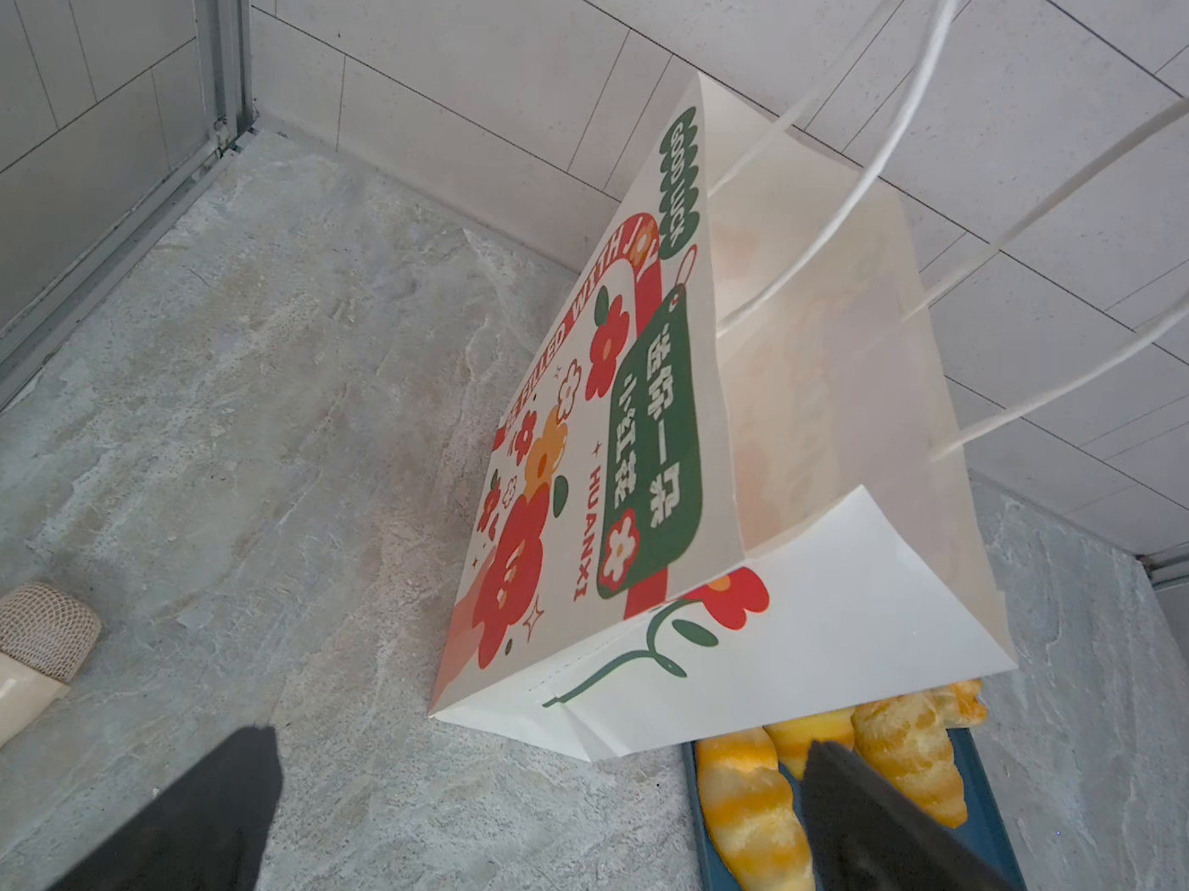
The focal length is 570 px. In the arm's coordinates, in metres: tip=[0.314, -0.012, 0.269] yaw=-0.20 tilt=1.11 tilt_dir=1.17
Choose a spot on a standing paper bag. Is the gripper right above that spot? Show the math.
Standing paper bag: at (812, 646)
Going straight down, the gripper lands at: (346, 828)
Offset right in the picture ≈ 0.115 m
Offset up in the picture ≈ 0.040 m
Picture right, in the arm's axes = (cos(yaw), sin(yaw)) = (cos(-0.20), sin(-0.20)) = (0.980, -0.199)
Picture up, in the arm's axes = (-sin(yaw), cos(yaw)) = (0.199, 0.980)
Move = offset right * picture right + offset up * picture up = 0.115 * (0.980, -0.199) + 0.040 * (0.199, 0.980) = (0.121, 0.016) m
Target = tip + move = (0.314, -0.012) + (0.121, 0.016) = (0.435, 0.004) m
Distance to move = sqrt(0.121^2 + 0.016^2) = 0.122 m
Lined up (within 0.02 m)? 0.122 >= 0.02, so no
